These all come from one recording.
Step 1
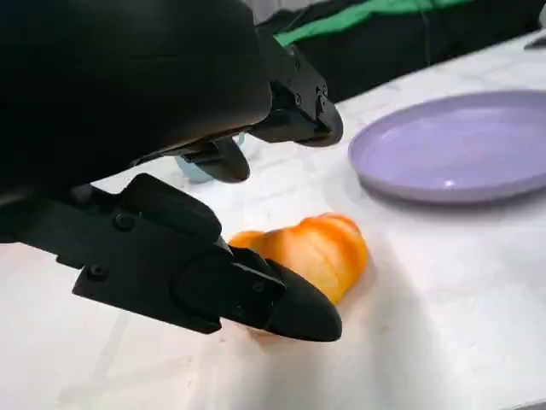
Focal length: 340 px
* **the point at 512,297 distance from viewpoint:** 0.19 m
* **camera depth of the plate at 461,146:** 0.33 m
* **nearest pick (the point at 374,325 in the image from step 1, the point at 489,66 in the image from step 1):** the point at 374,325 in the image from step 1
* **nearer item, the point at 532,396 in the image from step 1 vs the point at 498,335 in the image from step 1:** the point at 532,396 in the image from step 1
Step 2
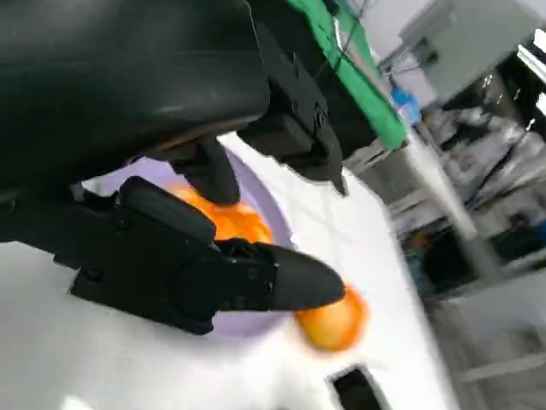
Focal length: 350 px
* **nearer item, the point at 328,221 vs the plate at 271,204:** the plate at 271,204
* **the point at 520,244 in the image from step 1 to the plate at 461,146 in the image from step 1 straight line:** 0.15 m
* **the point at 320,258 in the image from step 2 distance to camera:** 0.47 m
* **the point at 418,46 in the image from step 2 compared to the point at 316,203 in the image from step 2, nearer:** the point at 316,203 in the image from step 2
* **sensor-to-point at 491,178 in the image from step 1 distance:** 0.28 m
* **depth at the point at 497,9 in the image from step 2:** 1.12 m
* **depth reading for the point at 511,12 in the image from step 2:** 1.07 m
